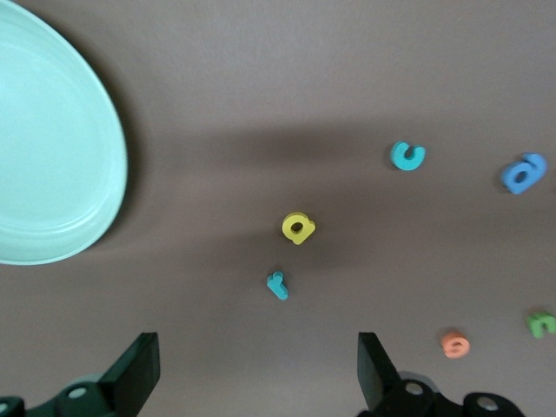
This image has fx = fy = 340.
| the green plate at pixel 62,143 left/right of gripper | left |
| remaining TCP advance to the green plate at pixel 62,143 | 10.3 cm |
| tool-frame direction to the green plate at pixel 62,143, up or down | up |
